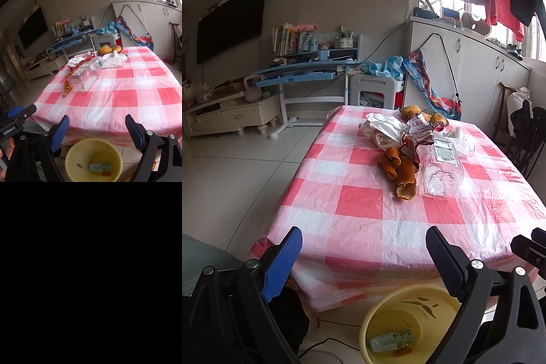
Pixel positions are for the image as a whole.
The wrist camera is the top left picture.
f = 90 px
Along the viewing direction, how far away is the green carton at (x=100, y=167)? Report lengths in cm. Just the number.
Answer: 31.8
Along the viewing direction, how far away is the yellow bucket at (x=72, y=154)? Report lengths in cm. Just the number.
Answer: 27.4
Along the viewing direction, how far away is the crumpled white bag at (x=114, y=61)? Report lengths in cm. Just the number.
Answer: 28.2
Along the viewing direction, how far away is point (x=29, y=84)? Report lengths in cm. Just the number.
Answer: 198.7
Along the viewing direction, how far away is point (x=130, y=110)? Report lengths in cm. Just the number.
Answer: 15.0
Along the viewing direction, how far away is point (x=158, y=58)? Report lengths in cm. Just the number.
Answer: 25.7
